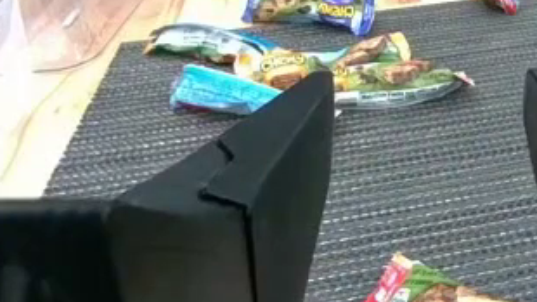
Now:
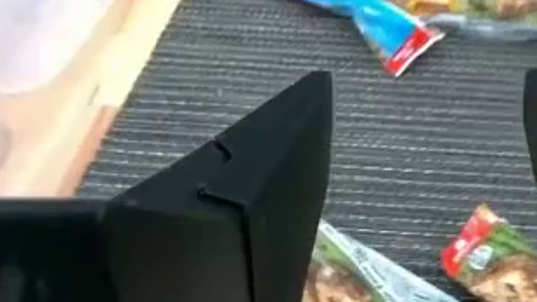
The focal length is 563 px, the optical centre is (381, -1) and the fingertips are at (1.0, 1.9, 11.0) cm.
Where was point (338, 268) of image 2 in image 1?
out of view
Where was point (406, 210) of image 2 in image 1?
[326, 281]
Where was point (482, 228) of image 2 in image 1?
[400, 275]
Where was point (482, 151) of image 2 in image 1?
[393, 209]
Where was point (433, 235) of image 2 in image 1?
[357, 298]
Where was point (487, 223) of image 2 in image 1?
[404, 269]
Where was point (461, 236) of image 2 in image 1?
[380, 287]
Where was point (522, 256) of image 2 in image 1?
[439, 287]
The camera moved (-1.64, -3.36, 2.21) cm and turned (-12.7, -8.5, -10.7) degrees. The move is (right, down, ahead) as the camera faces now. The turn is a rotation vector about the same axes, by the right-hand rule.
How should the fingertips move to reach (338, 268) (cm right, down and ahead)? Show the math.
Same point in image 1: out of view, so can't triangulate
Depth ≈ 23.4 cm
Right of the camera = (x − centre x) × depth / focal length = (338 − 381) × 23.4 / 563 = -1.8 cm
Down from the camera = (y − centre y) × depth / focal length = (268 − (-1)) × 23.4 / 563 = 11.2 cm
From the fingertips = (right, down, depth) − fingertips = (-1.8, 11.2, 23.4) − (1.0, 1.9, 11.0) = (-2.8, 9.3, 12.4) cm
Between the fingers? no
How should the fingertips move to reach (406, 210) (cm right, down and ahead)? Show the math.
Same point in image 1: (326, 281)
Lens distortion: small
Corrected for the turn = (326, 281) rotated by (12.7, 8.5, 10.7) degrees = (375, 131)
Disparity in y = 131 − 210 = -79 px
Pixels from centre = 131 − (-1) = 132 px
Depth = (focal length × move down − pixels from centre × move ahead) / disparity = (563 × (-3.36) − 132 × 2.21) / (-79) = (-1891.68 − 291.72) / (-79) = -2183.4 / (-79) = 27.6 cm
Right of the camera = (x − centre x) × depth / focal length = (406 − 381) × 27.6 / 563 = 1.2 cm
Down from the camera = (y − centre y) × depth / focal length = (210 − (-1)) × 27.6 / 563 = 10.3 cm
From the fingertips = (right, down, depth) − fingertips = (1.2, 10.3, 27.6) − (1.0, 1.9, 11.0) = (0.2, 8.4, 16.6) cm
Between the fingers? no
